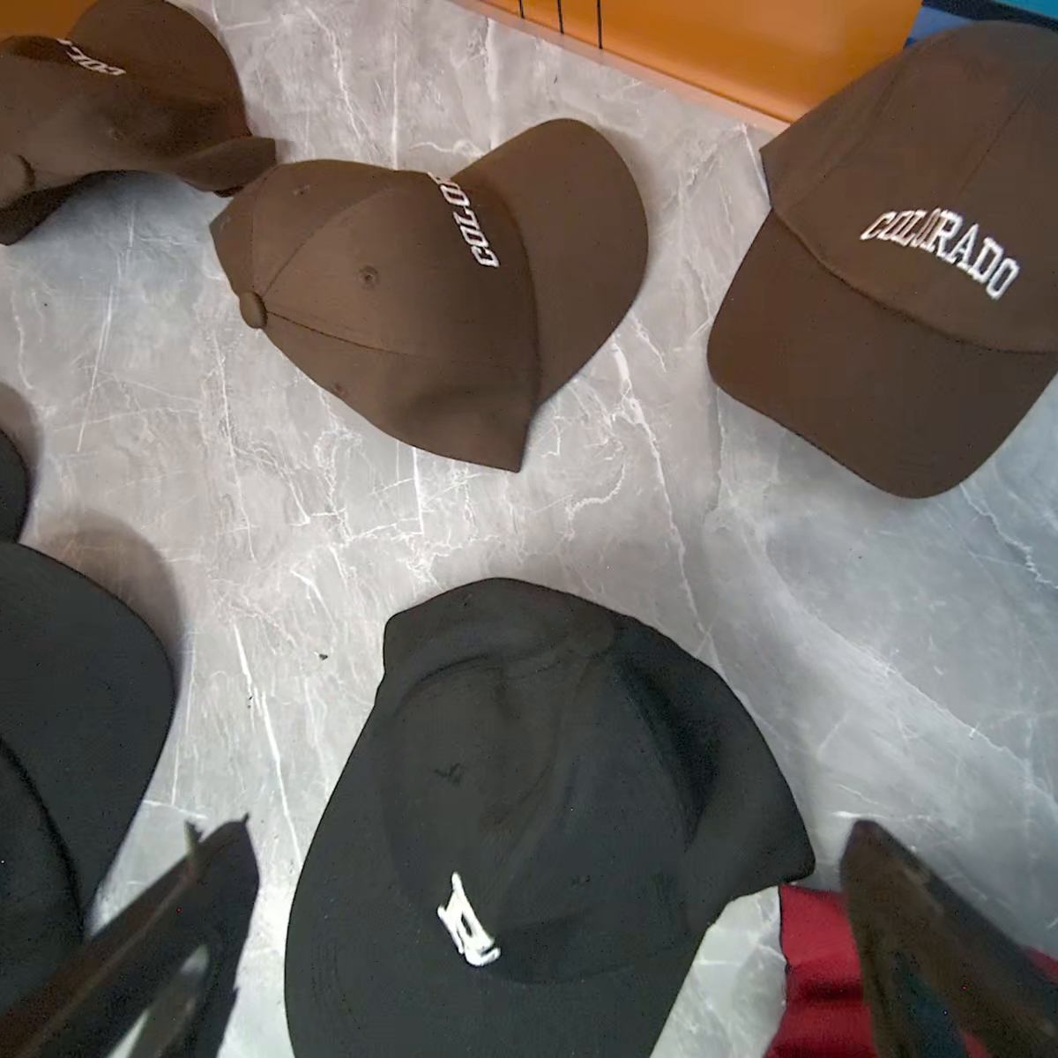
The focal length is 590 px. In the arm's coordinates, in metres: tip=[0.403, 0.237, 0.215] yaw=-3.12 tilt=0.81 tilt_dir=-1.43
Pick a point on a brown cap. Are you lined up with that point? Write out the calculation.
Brown cap: at (996, 192)
Where the gripper would land if lowered vertically: (586, 799)
Offset right in the image ~ 0.182 m
Offset up in the image ~ 0.228 m
Image right, in the arm's axes = (cos(yaw), sin(yaw)) = (cos(-3.12), sin(-3.12)) = (-1.000, -0.022)
Image up, in the arm's axes = (-sin(yaw), cos(yaw)) = (0.022, -1.000)
Move = offset right * image right + offset up * image up = 0.182 * (-1.000, -0.022) + 0.228 * (0.022, -1.000) = (-0.177, -0.232) m
New position = tip + move = (0.403, 0.237) + (-0.177, -0.232) = (0.226, 0.005) m
Distance to move = sqrt((-0.177)**2 + (-0.232)**2) = 0.292 m
Lined up (within 0.02 m)? 0.292 >= 0.02, so no
